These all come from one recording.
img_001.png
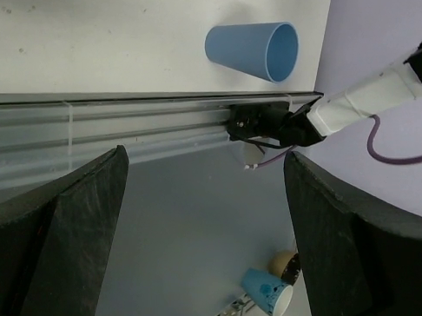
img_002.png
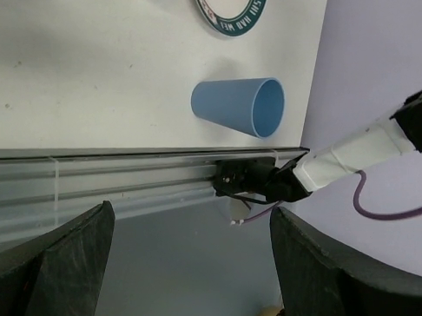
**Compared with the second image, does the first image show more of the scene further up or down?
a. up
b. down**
b

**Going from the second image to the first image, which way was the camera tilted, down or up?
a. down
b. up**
a

